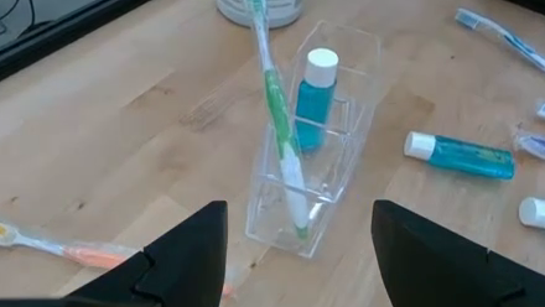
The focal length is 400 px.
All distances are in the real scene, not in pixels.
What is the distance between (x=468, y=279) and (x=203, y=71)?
14.69 inches

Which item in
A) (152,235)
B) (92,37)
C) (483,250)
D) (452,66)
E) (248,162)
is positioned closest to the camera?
(483,250)

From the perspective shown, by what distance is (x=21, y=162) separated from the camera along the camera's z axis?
31.6 cm

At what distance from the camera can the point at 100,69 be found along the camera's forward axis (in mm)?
394

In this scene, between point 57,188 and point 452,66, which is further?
point 452,66

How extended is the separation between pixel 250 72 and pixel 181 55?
77 millimetres

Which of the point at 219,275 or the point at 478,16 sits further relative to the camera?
the point at 478,16

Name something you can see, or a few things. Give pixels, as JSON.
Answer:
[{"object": "clear holder", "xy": [310, 146]}]

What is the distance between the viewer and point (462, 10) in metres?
0.518

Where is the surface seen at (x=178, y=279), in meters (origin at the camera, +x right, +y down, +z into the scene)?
(-0.015, 0.020, 0.065)

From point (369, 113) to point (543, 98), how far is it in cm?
20.5

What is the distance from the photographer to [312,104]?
0.310m

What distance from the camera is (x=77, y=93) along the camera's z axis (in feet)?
1.217

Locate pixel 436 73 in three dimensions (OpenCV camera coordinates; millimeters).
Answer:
(182, -89, 447)

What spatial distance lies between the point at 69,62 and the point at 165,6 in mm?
138

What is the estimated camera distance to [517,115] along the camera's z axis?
418 mm

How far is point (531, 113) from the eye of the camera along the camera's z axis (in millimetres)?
424

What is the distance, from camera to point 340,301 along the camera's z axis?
27.8 cm
